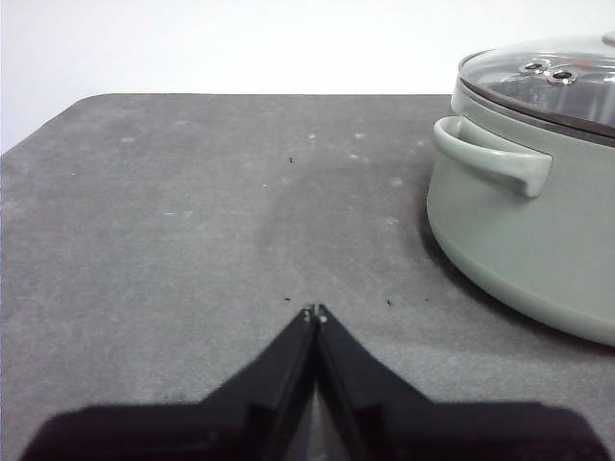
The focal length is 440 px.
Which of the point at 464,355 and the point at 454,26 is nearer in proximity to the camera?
the point at 464,355

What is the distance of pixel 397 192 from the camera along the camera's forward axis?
44.9 cm

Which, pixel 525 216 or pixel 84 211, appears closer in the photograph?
pixel 525 216

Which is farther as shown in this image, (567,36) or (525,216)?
(567,36)

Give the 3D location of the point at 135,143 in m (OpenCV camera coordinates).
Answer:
(-0.227, -0.111, 0.557)

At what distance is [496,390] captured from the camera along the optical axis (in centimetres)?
24.8

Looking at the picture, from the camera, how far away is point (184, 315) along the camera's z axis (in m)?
0.295

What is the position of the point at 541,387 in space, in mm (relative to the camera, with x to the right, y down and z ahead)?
(128, 89, 249)

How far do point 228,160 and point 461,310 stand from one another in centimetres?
32.4

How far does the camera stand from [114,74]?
72.6 centimetres

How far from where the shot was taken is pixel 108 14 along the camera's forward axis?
680 mm

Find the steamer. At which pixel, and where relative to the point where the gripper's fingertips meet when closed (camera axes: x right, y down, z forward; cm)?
(519, 241), offset (12.0, -2.1, 12.4)

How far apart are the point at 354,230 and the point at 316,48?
18.08 inches

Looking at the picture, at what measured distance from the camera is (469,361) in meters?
0.264

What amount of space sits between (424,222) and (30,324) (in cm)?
31.5

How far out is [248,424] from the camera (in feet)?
0.181

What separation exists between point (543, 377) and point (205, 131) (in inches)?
19.60

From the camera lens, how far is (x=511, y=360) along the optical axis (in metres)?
0.265
